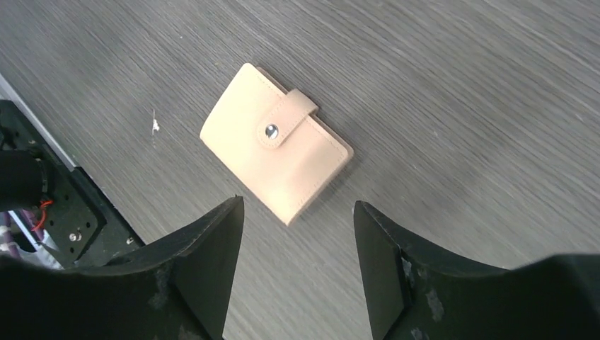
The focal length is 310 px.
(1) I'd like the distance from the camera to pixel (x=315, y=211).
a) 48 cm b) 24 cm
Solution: b
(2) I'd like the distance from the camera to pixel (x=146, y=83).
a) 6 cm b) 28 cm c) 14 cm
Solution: b
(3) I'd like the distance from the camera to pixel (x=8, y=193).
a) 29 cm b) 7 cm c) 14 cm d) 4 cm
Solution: a
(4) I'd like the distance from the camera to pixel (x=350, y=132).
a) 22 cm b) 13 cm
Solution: a
